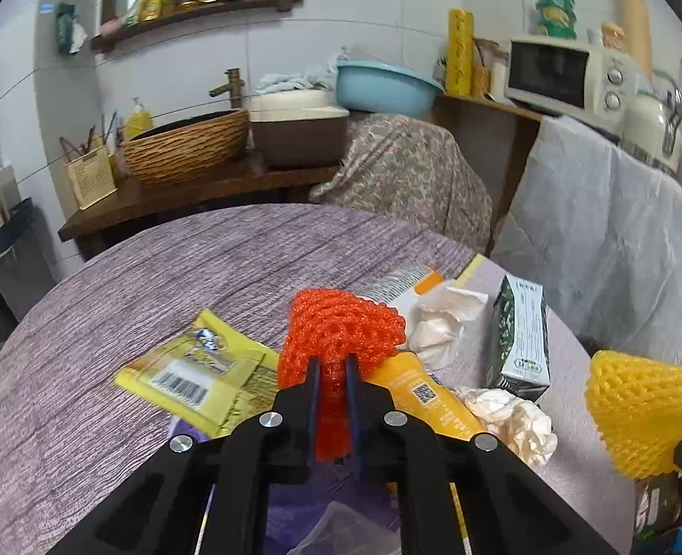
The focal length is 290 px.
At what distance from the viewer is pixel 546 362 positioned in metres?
0.177

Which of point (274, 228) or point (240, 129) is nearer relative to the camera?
point (274, 228)

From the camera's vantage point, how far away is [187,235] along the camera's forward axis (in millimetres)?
396

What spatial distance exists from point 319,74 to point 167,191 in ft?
1.544

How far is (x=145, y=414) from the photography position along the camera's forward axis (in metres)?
0.180

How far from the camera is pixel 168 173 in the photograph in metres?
0.591

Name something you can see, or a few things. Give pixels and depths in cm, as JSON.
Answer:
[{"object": "round table", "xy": [109, 274], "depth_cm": 32.2}]

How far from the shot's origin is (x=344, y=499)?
11.2 cm

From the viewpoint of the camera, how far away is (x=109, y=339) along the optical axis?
9.28 inches

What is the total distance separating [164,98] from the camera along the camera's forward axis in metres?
0.750

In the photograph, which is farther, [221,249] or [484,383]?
[221,249]

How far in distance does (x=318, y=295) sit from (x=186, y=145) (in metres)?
0.628

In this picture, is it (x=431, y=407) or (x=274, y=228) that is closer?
(x=431, y=407)

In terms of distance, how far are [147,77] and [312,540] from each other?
3.984 ft

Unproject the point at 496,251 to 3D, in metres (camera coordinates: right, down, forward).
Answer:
(0.460, -0.080, 0.777)

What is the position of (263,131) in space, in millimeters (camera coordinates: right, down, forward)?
(-170, -326, 576)

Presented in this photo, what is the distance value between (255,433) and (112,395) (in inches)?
8.95

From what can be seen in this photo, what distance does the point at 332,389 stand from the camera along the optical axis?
11.0 cm
